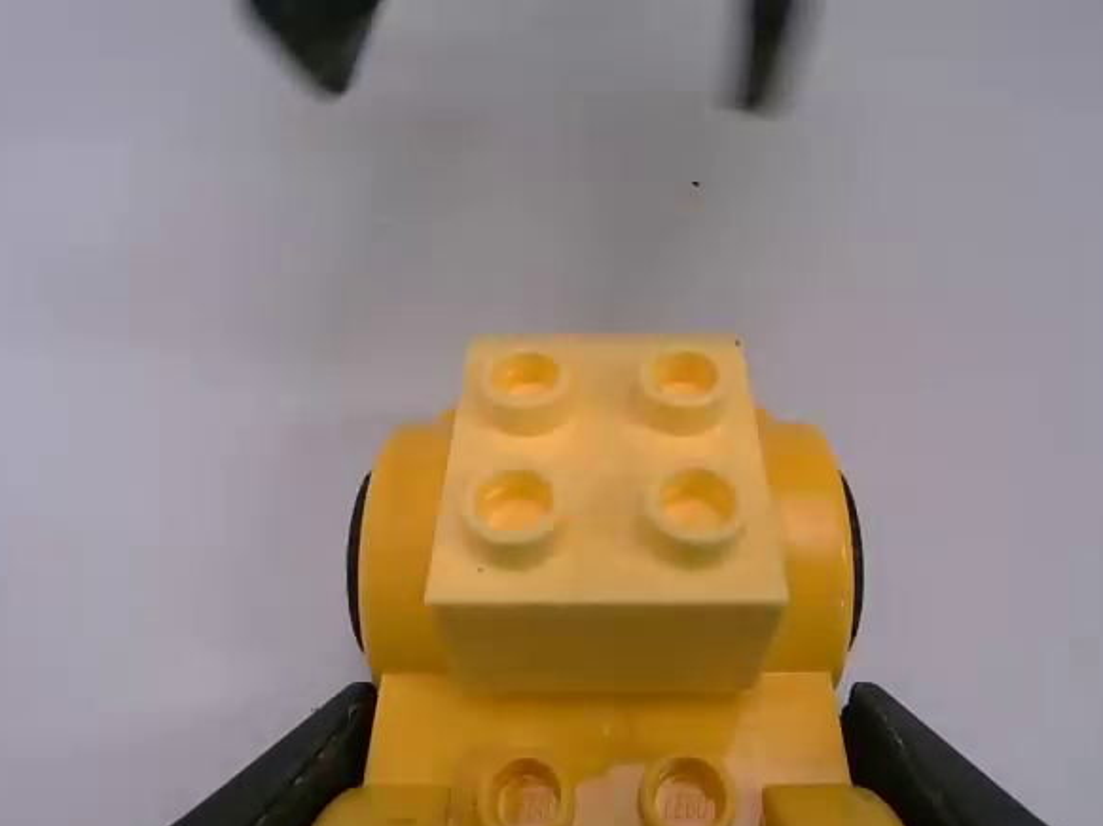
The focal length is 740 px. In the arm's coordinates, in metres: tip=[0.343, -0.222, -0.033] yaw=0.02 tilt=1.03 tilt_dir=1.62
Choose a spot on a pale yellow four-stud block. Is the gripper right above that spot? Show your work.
Pale yellow four-stud block: at (603, 635)
Spot straight below the gripper: (603, 730)
Offset right in the picture ≈ 0.002 m
Offset up in the picture ≈ 0.001 m
Picture right, in the arm's axes = (cos(yaw), sin(yaw)) = (cos(0.02), sin(0.02)) = (1.000, 0.020)
Picture up, in the arm's axes = (-sin(yaw), cos(yaw)) = (-0.020, 1.000)
Move = offset right * picture right + offset up * picture up = 0.002 * (1.000, 0.020) + 0.001 * (-0.020, 1.000) = (0.002, 0.001) m
Goal = tip + move = (0.343, -0.222) + (0.002, 0.001) = (0.345, -0.221) m
Length of the move = sqrt(0.002^2 + 0.001^2) = 0.002 m
Lined up (within 0.02 m)? 0.002 < 0.02, so yes
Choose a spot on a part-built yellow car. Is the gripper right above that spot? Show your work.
Part-built yellow car: at (603, 728)
Spot straight below the gripper: (603, 730)
Offset right in the picture ≈ 0.001 m
Offset up in the picture ≈ -0.004 m
Picture right, in the arm's axes = (cos(yaw), sin(yaw)) = (cos(0.02), sin(0.02)) = (1.000, 0.020)
Picture up, in the arm's axes = (-sin(yaw), cos(yaw)) = (-0.020, 1.000)
Move = offset right * picture right + offset up * picture up = 0.001 * (1.000, 0.020) + (-0.004) * (-0.020, 1.000) = (0.001, -0.004) m
Goal = tip + move = (0.343, -0.222) + (0.001, -0.004) = (0.344, -0.226) m
Length of the move = sqrt(0.001^2 + (-0.004)^2) = 0.004 m
Lined up (within 0.02 m)? 0.004 < 0.02, so yes
